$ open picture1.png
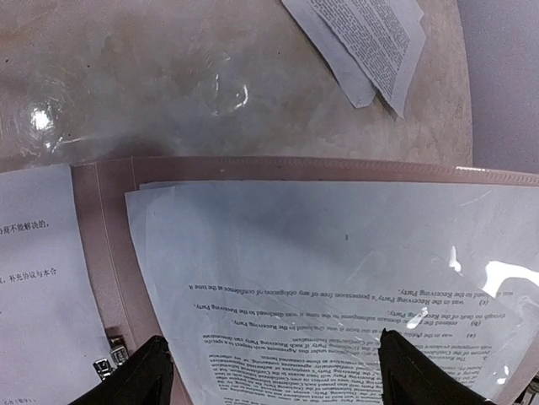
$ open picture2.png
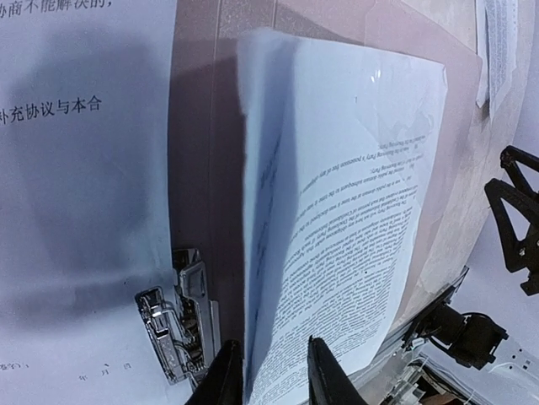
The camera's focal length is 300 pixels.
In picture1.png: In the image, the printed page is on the right.
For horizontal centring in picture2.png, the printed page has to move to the right.
